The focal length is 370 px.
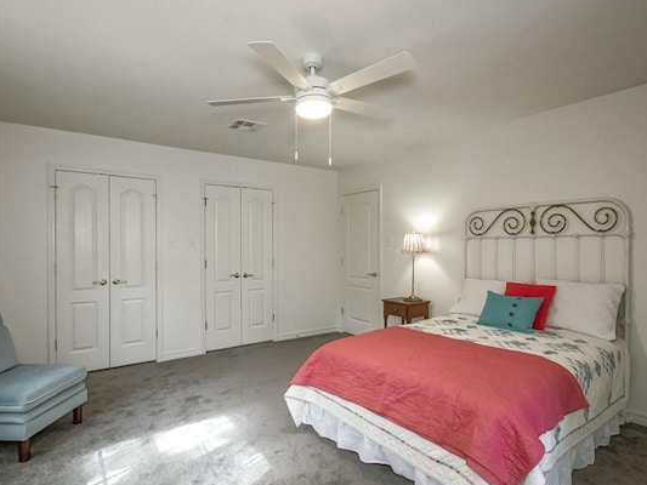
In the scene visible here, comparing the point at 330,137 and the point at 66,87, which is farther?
the point at 330,137

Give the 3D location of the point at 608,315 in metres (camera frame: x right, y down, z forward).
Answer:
(2.11, 0.54, 2.73)

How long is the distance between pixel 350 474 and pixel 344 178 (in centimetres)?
418

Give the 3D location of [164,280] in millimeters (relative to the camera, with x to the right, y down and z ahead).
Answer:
(-1876, 454, 4389)

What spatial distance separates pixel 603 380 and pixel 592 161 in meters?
1.73

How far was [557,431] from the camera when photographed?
1.92m

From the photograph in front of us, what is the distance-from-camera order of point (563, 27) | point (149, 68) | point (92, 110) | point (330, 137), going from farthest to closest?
1. point (330, 137)
2. point (92, 110)
3. point (149, 68)
4. point (563, 27)

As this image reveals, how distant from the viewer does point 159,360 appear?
14.1ft

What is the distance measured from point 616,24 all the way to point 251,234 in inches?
161

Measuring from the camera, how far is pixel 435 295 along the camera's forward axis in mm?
4293

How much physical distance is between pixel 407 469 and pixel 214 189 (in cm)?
380

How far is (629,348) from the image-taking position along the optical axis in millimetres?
2844

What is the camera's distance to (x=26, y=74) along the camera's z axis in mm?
2579

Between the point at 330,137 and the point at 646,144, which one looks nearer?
the point at 646,144

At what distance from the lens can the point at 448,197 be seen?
4.19 meters

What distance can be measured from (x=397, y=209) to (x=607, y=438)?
9.97 ft

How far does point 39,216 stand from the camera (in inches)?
147

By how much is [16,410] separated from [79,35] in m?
2.25

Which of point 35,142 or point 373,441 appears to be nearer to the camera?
point 373,441

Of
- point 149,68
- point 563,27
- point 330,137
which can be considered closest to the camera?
point 563,27

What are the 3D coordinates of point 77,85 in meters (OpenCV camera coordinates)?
(-1.80, -1.15, 2.75)

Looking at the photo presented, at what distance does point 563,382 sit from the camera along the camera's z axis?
2019mm

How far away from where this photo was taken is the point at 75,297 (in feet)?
12.8
